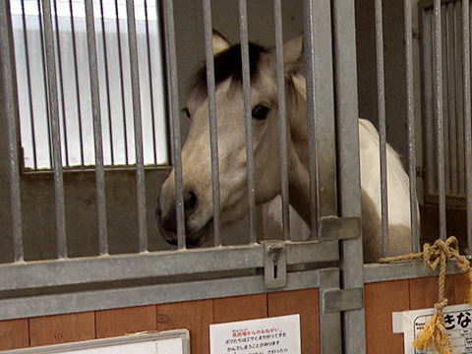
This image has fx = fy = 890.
Between the horse at (269,153) and the metal latch at (274,265), the object deeper in the scene is the horse.
The camera is separated from the spot at pixel (232,295) by 2.24 metres.
The distance between the camera and the spot at pixel (258,93) comes out to 2.78 metres.
Measured from the camera, the spot at pixel (239,168) is 2.76 metres away.
Relative to the camera, the spot at pixel (224,152) sits at a depth of 2.70 metres.
The estimated distance from the horse at (269,153) to the spot at pixel (239,168) is 0.12 metres.
A straight line from the metal latch at (274,265) to the spot at pixel (224,152) would be 0.55 metres long.
